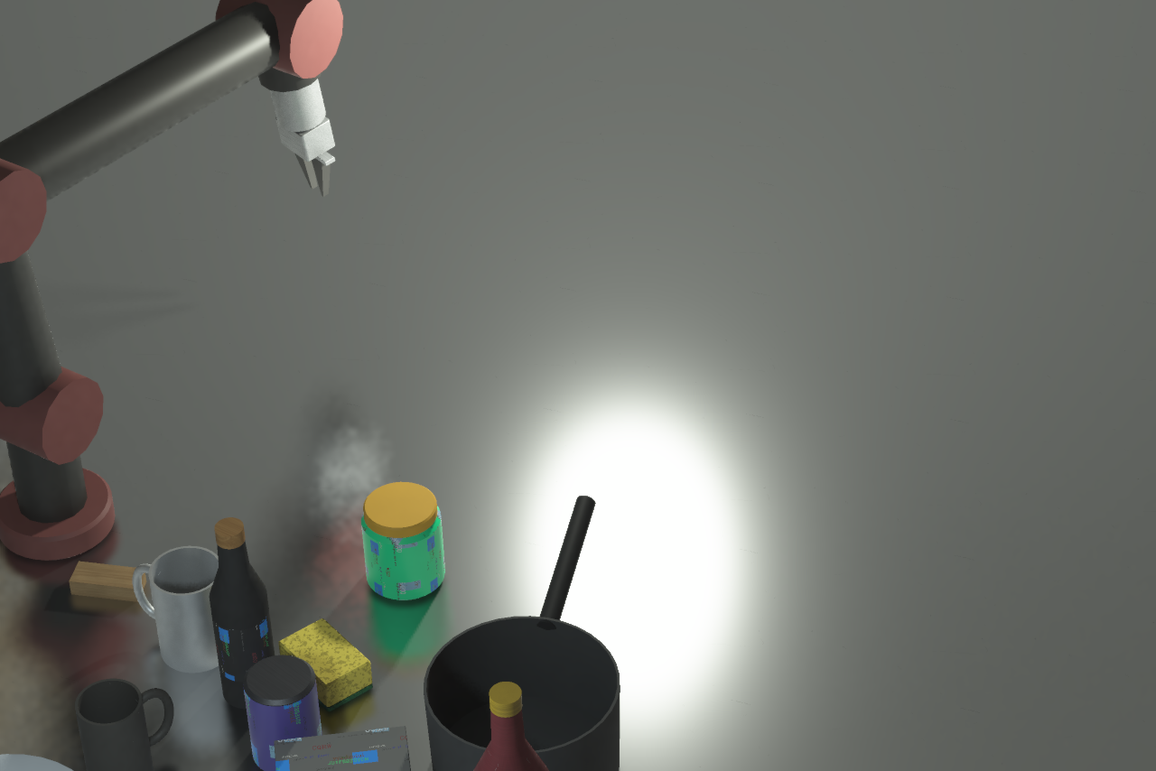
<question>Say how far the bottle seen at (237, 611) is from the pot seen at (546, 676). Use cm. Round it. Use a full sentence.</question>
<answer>The 3D distance between the bottle seen at (237, 611) and the pot seen at (546, 676) comes to 33 centimetres.</answer>
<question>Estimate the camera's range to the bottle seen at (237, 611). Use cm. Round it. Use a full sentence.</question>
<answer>The bottle seen at (237, 611) lies at roughly 308 centimetres from the camera.</answer>
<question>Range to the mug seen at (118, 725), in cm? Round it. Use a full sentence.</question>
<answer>The z-distance from the camera to the mug seen at (118, 725) is 301 centimetres.</answer>
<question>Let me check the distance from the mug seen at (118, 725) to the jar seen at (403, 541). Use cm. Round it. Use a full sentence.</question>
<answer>The mug seen at (118, 725) and the jar seen at (403, 541) sit about 40 centimetres from each other.</answer>
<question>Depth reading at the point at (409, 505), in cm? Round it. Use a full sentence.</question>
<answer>Relative to the camera, the point at (409, 505) sits at a depth of 326 centimetres.</answer>
